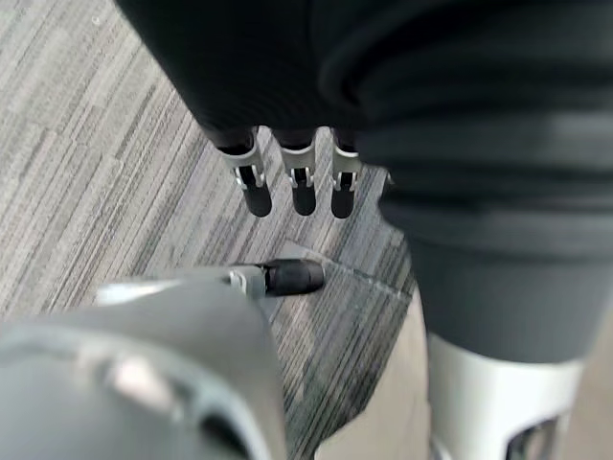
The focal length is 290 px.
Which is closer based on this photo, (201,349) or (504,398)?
(504,398)

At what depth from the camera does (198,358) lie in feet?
0.35

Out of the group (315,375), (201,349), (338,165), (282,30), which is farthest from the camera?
(315,375)

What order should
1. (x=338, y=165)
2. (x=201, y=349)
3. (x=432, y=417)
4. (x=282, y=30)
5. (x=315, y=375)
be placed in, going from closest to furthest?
(x=282, y=30), (x=432, y=417), (x=201, y=349), (x=338, y=165), (x=315, y=375)

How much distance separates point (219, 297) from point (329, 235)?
378 mm

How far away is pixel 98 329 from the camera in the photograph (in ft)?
0.34

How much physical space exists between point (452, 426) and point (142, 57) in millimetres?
776

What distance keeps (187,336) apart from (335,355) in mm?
478

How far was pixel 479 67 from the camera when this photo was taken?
0.04 m

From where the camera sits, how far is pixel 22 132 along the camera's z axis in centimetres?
59.3

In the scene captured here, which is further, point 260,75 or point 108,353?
point 108,353

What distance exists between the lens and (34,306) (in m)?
0.57

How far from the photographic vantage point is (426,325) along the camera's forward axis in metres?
0.07

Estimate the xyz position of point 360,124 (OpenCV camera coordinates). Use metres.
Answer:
(0.012, -0.031, 0.077)

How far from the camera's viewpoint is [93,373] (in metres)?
0.09

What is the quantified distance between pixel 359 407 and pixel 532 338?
57.8 cm

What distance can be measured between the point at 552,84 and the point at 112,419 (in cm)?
12.4

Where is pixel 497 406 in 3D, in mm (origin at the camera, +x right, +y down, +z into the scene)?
(40, 37, 64)

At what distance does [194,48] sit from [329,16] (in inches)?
1.20

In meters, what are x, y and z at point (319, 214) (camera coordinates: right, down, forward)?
(0.009, -0.048, 0.557)

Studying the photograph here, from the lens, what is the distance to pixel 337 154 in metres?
0.15

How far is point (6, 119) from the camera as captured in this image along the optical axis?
1.957 feet

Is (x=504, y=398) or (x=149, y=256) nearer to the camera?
(x=504, y=398)
